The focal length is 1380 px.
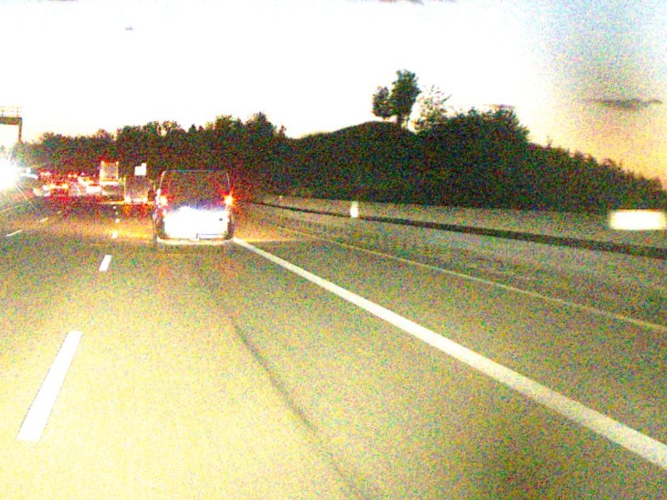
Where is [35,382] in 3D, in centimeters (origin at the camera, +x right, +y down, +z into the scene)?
(-240, 103, 1100)

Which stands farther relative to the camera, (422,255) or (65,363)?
(422,255)

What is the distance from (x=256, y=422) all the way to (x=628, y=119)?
1171 cm

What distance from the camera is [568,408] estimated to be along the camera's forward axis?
10.4m

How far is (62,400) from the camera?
10190 mm

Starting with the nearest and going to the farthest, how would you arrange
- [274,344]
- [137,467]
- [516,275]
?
[137,467], [274,344], [516,275]

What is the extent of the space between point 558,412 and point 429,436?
1.45 m

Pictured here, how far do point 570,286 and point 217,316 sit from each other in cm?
710

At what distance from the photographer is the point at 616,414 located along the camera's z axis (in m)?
10.1

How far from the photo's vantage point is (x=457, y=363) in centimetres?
1291

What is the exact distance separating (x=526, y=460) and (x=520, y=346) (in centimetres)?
609

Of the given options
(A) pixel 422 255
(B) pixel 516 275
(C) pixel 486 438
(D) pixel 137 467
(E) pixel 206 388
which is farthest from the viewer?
(A) pixel 422 255

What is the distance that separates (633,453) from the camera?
8646mm

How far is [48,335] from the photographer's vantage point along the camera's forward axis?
14663 millimetres

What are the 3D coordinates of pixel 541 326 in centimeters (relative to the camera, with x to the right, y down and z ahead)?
(240, 85, 1657)

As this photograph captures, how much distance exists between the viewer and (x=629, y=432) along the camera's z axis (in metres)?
9.38

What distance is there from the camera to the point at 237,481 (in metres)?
7.60

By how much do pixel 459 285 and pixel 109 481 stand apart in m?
16.5

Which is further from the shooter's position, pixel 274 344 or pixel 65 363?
pixel 274 344

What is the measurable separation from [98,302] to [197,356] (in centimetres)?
614

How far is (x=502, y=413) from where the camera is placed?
33.3 ft

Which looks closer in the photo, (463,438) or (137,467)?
(137,467)

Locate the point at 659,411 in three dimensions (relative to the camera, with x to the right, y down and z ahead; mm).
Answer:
(2327, 1104, 10369)
